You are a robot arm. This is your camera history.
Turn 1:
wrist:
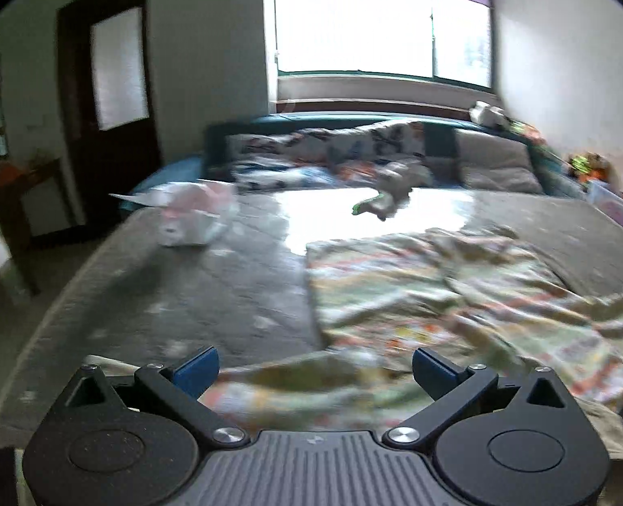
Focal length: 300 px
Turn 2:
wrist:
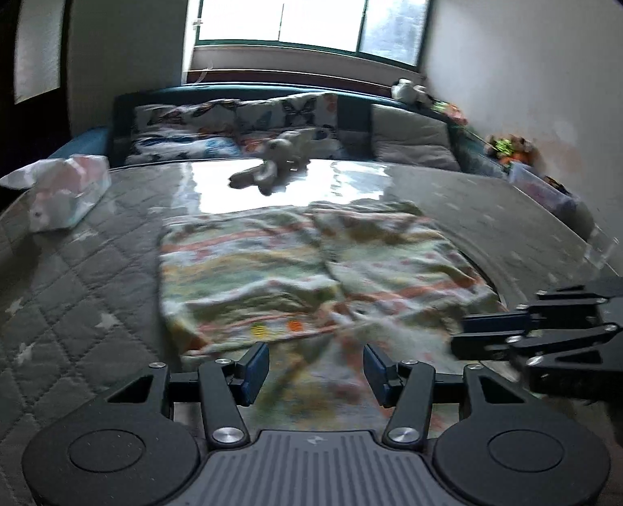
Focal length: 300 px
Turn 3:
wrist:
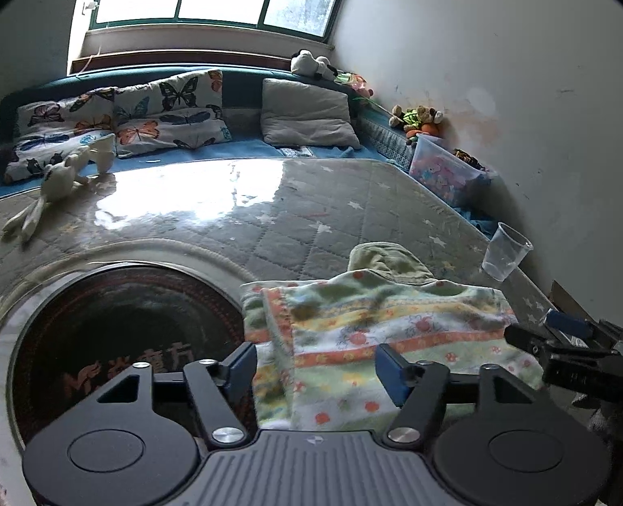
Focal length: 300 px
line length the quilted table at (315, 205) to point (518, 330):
0.3 metres.
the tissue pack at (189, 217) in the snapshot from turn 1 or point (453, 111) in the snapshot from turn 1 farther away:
Point (453, 111) in the snapshot from turn 1.
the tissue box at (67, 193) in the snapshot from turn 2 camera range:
0.3 metres.
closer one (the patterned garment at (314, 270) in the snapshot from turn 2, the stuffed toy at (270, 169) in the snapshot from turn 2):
The patterned garment.
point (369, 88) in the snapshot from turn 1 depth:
2.1 metres.
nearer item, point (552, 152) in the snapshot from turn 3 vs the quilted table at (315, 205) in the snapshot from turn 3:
The quilted table at (315, 205) in the snapshot from turn 3.
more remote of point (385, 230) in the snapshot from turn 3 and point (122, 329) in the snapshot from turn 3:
Point (385, 230) in the snapshot from turn 3.
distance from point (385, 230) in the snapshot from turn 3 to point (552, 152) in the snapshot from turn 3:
1.4 metres.
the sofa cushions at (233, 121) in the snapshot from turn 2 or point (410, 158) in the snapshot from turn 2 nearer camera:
The sofa cushions at (233, 121) in the snapshot from turn 2.
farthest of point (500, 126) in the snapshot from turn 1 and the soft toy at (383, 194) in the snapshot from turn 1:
Point (500, 126) in the snapshot from turn 1.
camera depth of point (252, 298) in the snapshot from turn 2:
0.2 metres.
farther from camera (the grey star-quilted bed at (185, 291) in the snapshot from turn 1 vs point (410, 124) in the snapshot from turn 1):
Point (410, 124) in the snapshot from turn 1.
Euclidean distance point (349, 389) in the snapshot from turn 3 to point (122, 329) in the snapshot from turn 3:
0.2 metres.
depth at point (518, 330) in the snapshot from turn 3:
0.2 metres.
